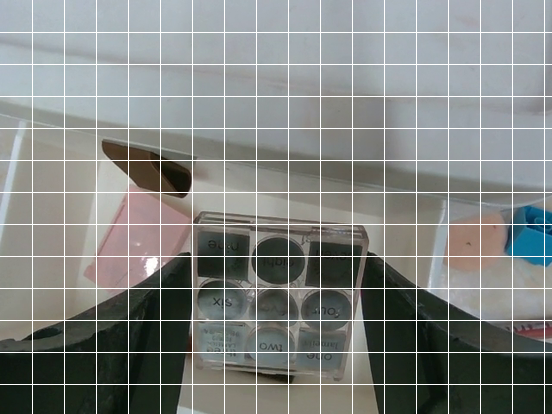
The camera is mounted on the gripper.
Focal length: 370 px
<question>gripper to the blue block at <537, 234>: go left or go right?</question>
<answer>right</answer>
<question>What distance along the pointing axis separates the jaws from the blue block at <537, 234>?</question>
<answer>approx. 79 millimeters</answer>
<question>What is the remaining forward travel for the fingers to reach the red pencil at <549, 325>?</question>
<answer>approx. 33 millimeters</answer>
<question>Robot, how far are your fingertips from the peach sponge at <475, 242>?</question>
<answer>approx. 209 millimeters</answer>
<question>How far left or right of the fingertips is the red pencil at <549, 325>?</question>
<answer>203 millimeters right</answer>
